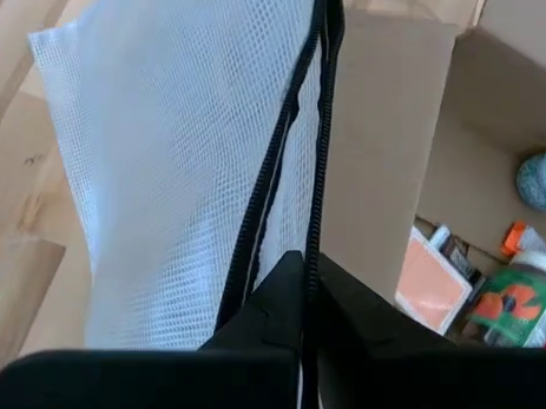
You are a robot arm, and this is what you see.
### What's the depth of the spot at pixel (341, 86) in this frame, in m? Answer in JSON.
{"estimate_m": 0.281}

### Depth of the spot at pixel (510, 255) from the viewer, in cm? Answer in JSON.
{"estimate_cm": 41.0}

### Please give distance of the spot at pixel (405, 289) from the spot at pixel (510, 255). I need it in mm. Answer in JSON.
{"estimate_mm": 146}

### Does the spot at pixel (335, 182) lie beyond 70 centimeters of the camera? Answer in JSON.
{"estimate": false}

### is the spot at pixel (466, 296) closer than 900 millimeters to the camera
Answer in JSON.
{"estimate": true}

